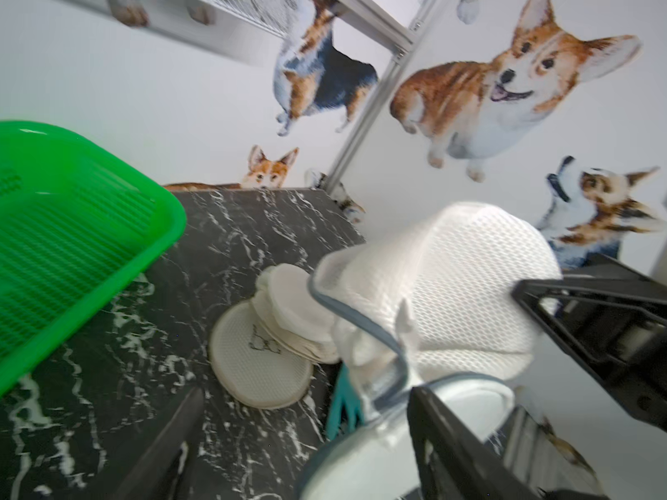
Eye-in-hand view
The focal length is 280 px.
Figure out the distance from the fingertips to the teal glove at column 346, row 401. Answer in centimeters. 37.4cm
